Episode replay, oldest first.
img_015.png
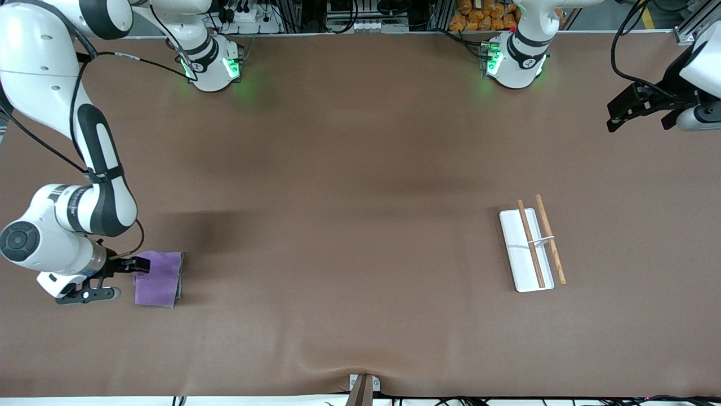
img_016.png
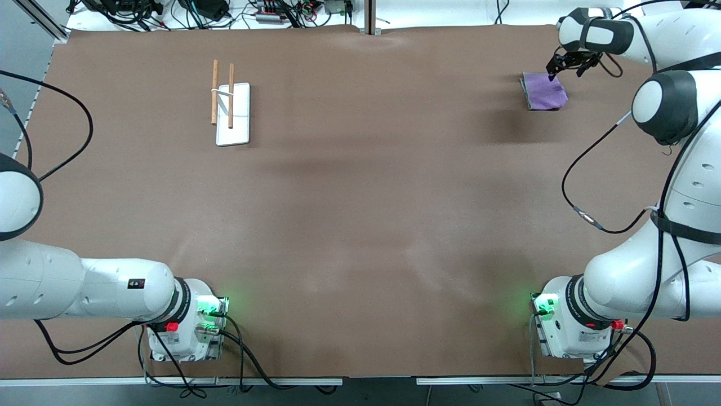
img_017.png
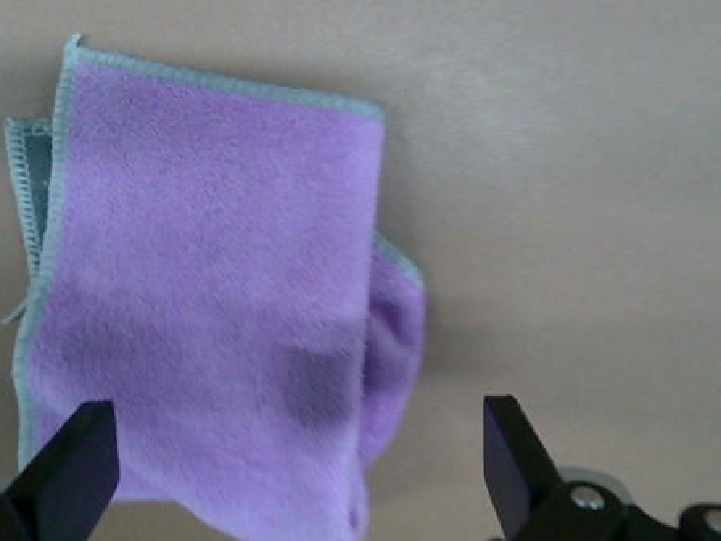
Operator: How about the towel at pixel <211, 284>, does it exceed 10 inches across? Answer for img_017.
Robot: No.
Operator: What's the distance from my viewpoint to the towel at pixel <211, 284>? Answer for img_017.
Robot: ~7.9 inches.
